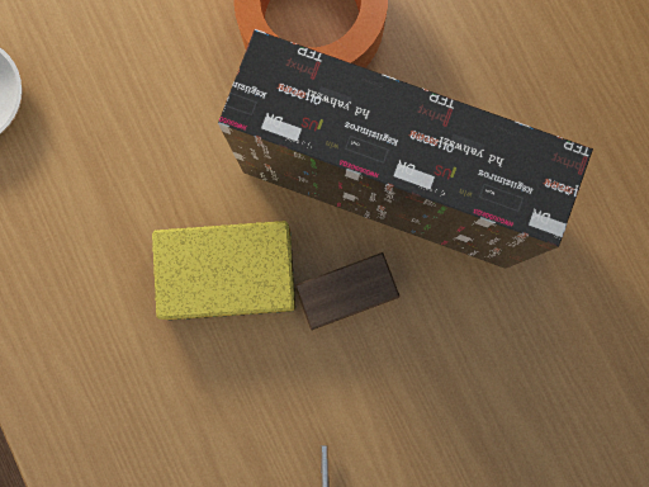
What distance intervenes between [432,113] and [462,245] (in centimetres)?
14.9

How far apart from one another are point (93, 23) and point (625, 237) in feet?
1.487

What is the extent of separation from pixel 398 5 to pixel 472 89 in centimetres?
8.9

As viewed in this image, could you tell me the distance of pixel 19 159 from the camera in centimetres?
71.5

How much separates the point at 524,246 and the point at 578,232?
14.4 centimetres

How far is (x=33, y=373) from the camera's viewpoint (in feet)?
2.287

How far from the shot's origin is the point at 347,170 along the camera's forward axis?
0.545m

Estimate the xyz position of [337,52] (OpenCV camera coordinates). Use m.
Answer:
(0.010, -0.141, 0.673)

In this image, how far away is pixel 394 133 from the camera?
54.6cm

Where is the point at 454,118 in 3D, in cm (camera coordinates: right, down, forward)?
(7.8, -7.5, 54.7)

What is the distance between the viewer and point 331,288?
2.214ft

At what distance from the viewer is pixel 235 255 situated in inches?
26.38

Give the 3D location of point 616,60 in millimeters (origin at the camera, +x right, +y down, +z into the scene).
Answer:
(230, -144, 721)

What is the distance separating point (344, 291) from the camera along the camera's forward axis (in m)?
0.675

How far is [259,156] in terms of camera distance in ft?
2.006

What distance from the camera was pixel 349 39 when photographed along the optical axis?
67.4cm
